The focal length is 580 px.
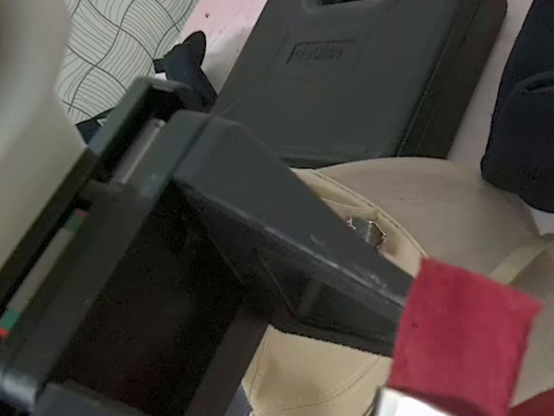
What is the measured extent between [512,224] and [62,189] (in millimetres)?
286

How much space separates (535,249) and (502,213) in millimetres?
36

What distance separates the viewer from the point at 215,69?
741 millimetres

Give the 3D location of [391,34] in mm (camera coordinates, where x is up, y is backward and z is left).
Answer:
(117, -442, -89)

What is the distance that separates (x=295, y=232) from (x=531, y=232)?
10.65 inches

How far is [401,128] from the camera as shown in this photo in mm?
392

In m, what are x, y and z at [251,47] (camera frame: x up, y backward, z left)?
(0.132, -0.564, 0.017)

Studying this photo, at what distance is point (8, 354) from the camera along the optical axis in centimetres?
12.1

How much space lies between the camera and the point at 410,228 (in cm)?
34.9

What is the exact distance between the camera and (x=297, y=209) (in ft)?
0.428

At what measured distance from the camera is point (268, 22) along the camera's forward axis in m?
0.569

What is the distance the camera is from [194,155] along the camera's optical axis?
0.455ft

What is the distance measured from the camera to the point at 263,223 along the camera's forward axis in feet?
0.425

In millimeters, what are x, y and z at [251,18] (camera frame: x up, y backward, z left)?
(207, -749, 22)

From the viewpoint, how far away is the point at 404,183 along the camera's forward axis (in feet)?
1.189
